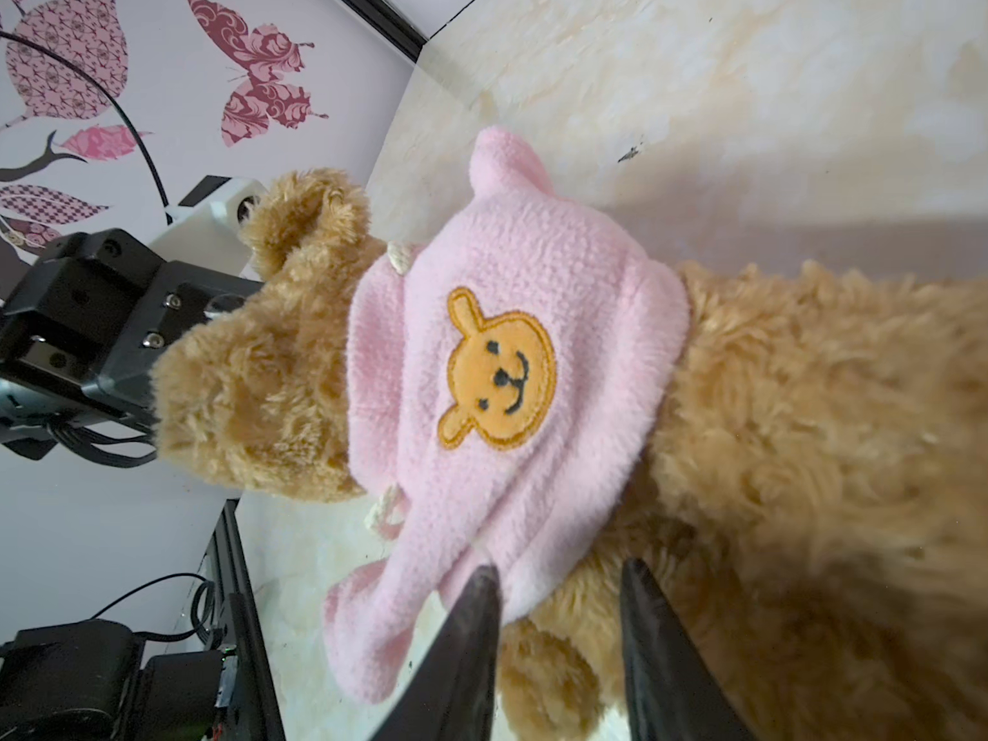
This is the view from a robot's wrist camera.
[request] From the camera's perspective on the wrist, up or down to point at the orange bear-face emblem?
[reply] up
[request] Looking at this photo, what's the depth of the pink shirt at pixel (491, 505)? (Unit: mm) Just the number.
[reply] 101
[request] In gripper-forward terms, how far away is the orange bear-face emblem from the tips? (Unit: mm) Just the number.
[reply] 28
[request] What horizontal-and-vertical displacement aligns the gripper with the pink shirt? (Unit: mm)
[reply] left 14 / up 9
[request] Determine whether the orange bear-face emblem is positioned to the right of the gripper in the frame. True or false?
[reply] False
